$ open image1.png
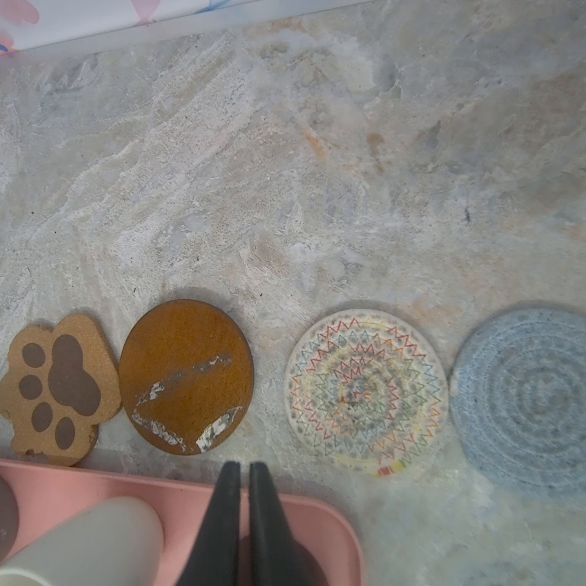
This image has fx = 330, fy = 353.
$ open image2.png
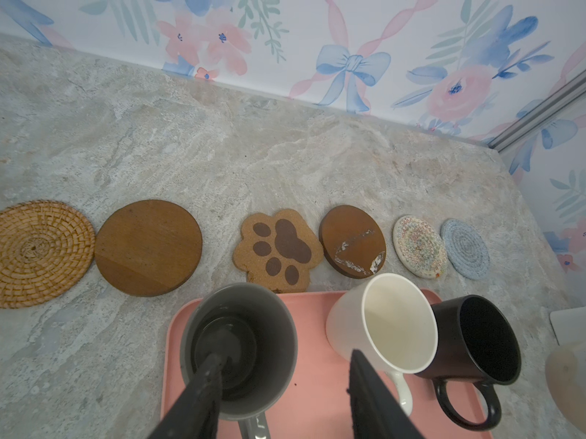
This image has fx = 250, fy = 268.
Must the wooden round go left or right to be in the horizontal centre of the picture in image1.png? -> right
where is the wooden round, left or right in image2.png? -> left
